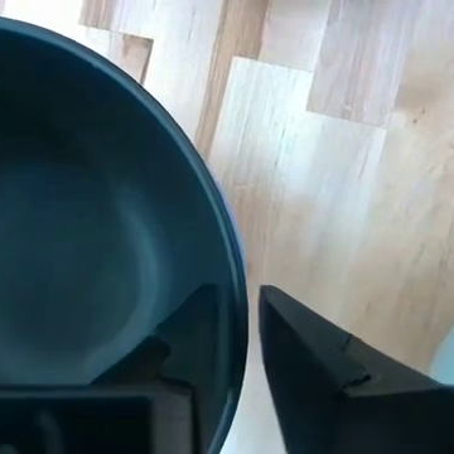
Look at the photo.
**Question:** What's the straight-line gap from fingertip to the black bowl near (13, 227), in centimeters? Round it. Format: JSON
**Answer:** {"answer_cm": 9}

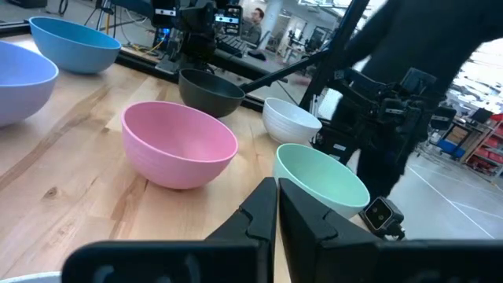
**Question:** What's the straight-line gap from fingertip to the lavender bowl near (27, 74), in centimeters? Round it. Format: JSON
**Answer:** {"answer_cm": 37}

